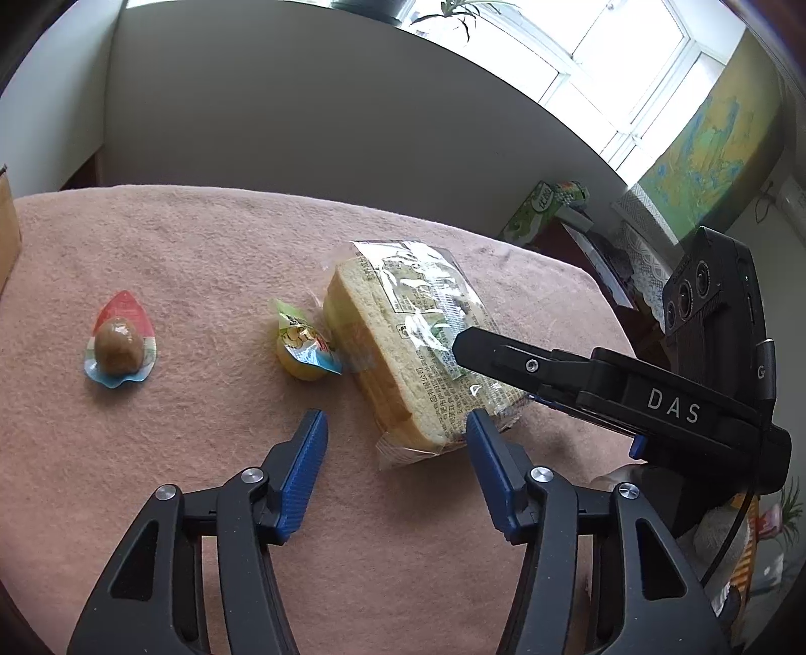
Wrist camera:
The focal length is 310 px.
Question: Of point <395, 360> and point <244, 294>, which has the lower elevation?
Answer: point <244, 294>

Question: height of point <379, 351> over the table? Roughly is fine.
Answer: 0.03 metres

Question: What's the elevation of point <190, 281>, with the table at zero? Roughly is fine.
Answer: 0.00 metres

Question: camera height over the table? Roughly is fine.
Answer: 0.13 metres

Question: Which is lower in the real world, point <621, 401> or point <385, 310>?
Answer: point <385, 310>

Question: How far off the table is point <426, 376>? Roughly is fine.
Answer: 0.03 metres

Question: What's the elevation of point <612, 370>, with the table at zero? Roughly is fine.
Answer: 0.09 metres

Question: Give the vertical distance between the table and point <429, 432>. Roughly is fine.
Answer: 0.03 metres

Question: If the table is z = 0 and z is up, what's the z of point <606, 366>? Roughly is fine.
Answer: 0.09 metres

